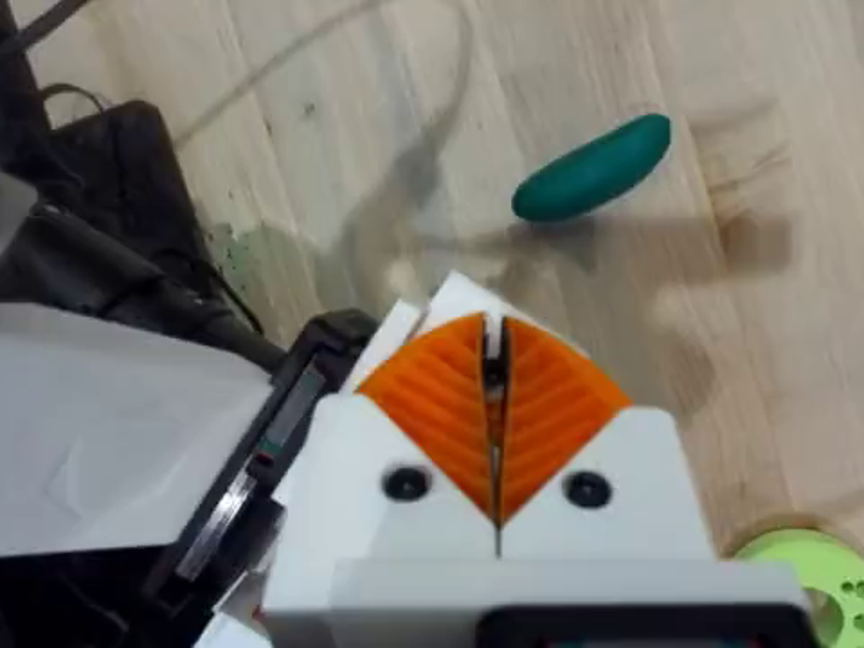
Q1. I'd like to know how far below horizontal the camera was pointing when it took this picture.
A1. About 77 degrees.

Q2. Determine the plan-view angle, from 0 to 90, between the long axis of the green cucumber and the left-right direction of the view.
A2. About 27 degrees.

